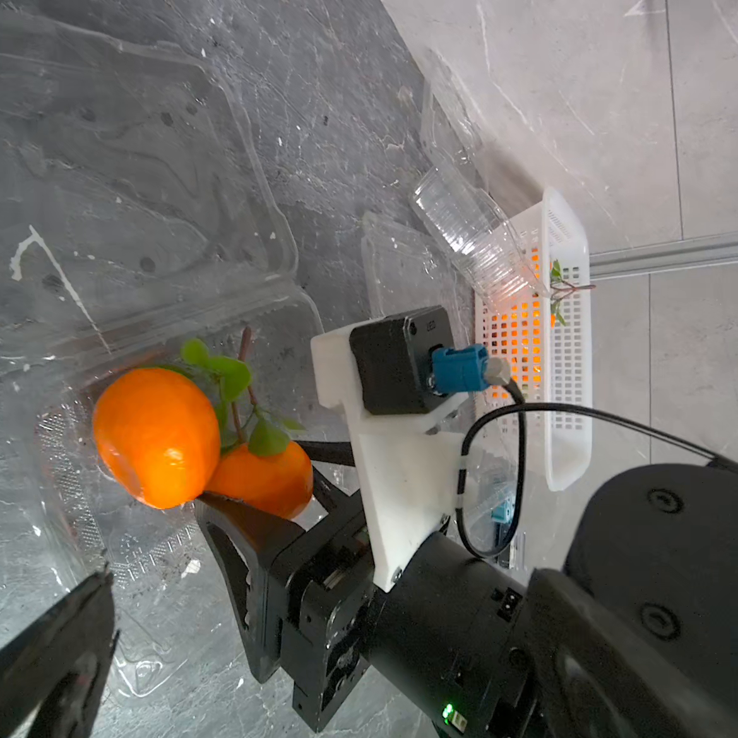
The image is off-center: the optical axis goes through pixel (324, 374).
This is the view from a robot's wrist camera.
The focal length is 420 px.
Along the camera axes (x forward, y left, z up), how far is the lid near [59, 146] from the camera in each direction? Give signed values in mm.

(209, 131, 100)

